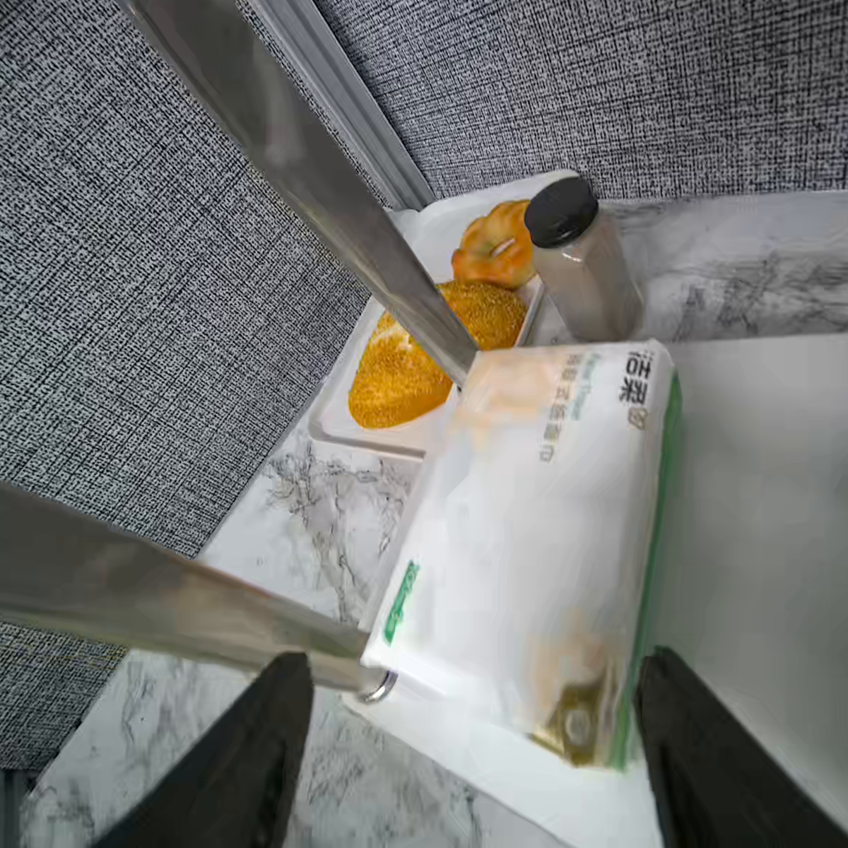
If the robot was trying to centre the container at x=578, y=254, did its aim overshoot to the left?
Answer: Yes
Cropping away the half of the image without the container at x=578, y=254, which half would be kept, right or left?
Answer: Right
